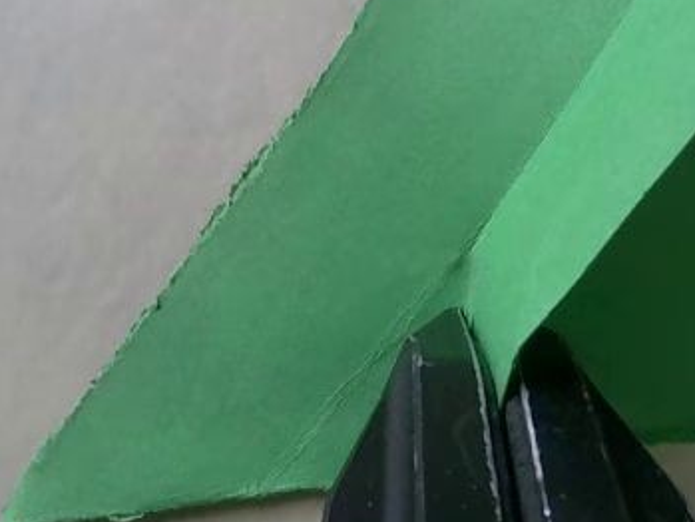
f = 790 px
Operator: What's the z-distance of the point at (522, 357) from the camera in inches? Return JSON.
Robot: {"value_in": 3.1}
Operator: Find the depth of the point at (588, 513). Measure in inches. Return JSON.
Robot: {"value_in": 2.4}
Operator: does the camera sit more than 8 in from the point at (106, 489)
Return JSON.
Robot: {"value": false}
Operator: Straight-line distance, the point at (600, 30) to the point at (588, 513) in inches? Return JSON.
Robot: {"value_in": 2.6}
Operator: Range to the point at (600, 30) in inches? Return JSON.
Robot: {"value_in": 4.0}
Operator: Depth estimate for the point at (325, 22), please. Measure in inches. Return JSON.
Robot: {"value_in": 4.6}
